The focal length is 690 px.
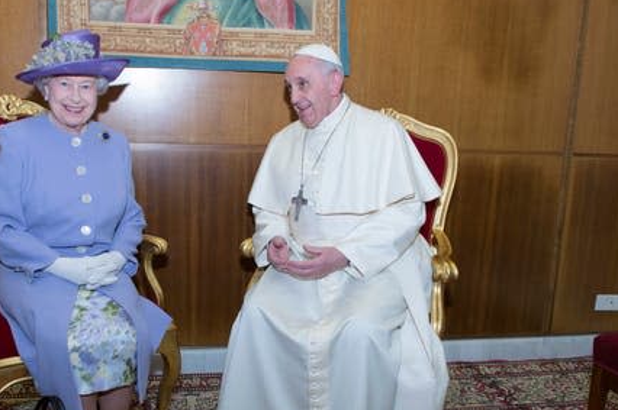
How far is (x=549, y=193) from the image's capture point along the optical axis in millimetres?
4233

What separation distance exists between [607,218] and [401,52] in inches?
66.1

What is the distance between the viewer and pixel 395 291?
2.79 m

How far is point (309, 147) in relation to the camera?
306cm

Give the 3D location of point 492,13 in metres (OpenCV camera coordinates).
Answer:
(1.00, -1.05, 3.94)

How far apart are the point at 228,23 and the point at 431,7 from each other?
1.11 meters

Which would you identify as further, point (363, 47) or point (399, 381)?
point (363, 47)

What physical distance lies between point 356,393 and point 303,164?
1.03 metres

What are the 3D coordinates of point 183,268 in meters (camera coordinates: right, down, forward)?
(-0.70, 0.36, 3.79)

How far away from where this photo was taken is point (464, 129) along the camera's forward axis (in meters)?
4.02

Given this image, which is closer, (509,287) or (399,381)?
(399,381)

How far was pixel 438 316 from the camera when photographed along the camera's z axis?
9.53 feet

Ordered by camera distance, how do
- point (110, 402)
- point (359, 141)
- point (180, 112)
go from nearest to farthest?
point (110, 402) → point (359, 141) → point (180, 112)

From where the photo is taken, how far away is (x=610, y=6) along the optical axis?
4.13m

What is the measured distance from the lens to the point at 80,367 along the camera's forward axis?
7.70 ft

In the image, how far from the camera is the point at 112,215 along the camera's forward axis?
2.65 meters

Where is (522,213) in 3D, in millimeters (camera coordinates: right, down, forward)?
(1266, 56, 4201)

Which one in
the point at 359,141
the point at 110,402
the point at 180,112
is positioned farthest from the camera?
the point at 180,112

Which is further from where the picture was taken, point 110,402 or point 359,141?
point 359,141

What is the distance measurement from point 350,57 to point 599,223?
1.89 m

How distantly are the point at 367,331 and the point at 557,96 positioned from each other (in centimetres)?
227

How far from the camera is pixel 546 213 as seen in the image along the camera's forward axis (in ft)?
13.9

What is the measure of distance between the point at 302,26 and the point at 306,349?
184cm
